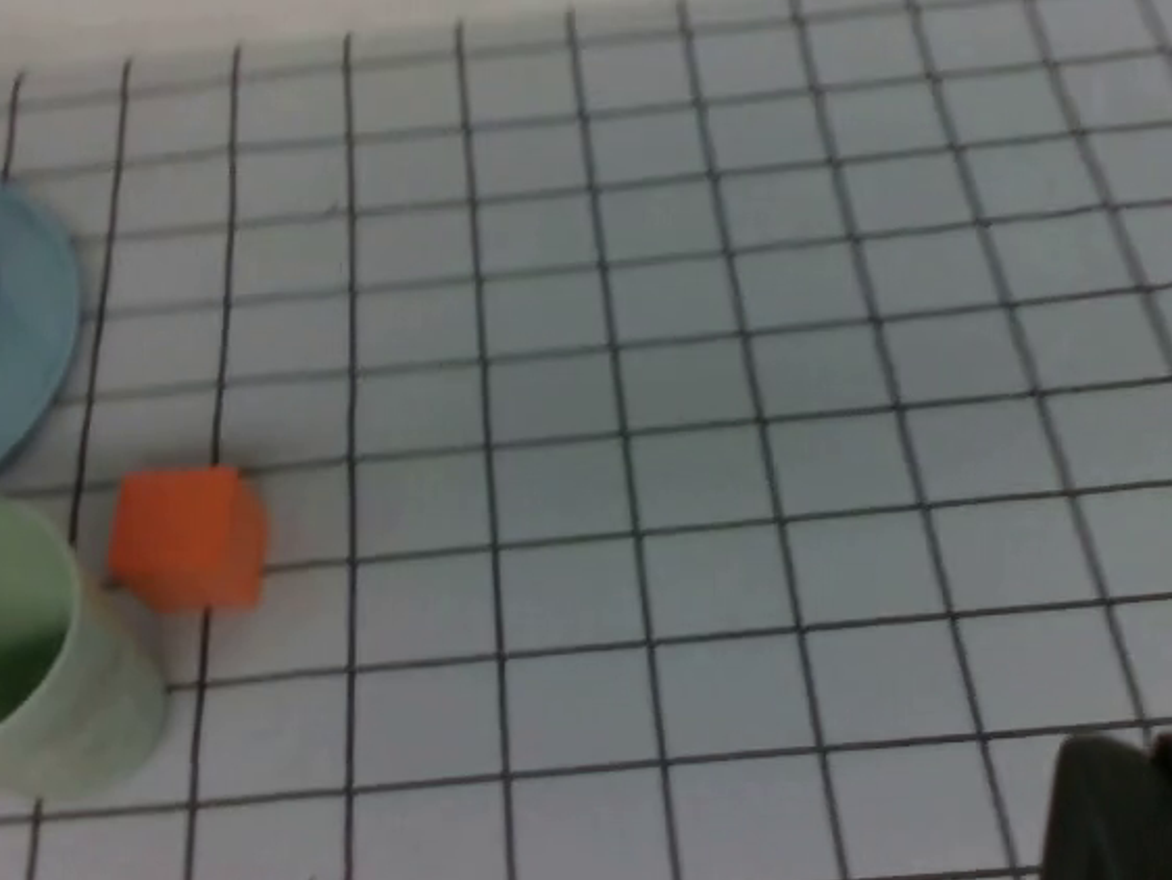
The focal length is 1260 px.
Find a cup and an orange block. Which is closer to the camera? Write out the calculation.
Cup: pixel (69, 691), depth ≈ 34.0 cm
Orange block: pixel (190, 526), depth ≈ 40.3 cm
Compare the depths: 34.0 < 40.3
Closer to the camera: cup
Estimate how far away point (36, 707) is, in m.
0.33
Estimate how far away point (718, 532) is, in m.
0.43
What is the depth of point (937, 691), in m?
0.40
